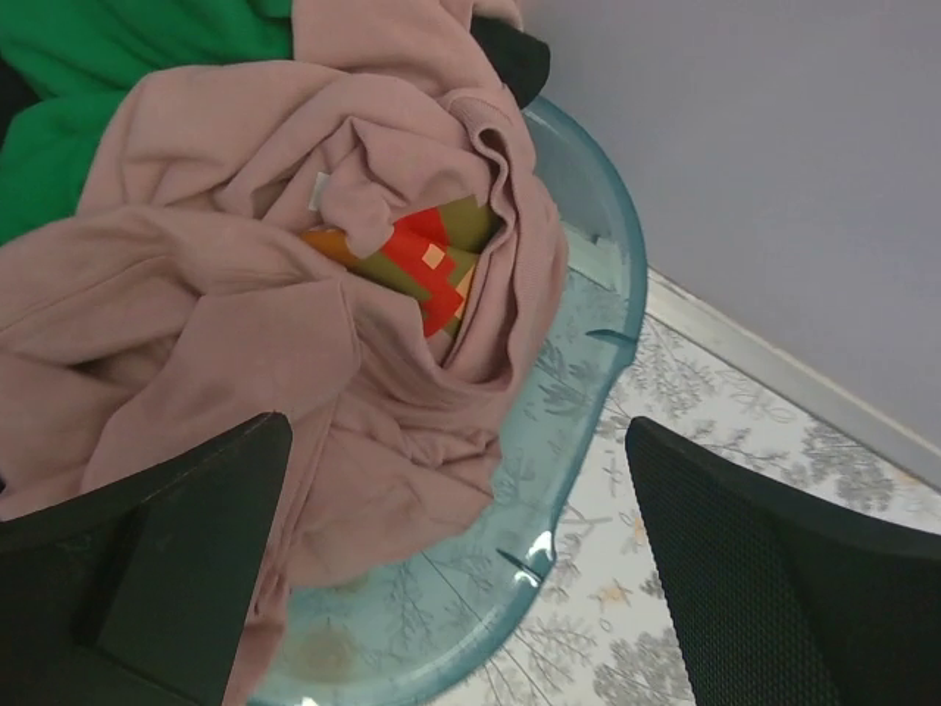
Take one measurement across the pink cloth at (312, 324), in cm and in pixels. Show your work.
Physical size ≈ 18.6 cm
Edges: (100, 146), (490, 473)
Size in the image = √((490 - 100)² + (473 - 146)²) = 509 px
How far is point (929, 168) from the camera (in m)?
0.199
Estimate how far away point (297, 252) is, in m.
0.179
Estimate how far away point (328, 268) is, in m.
0.180
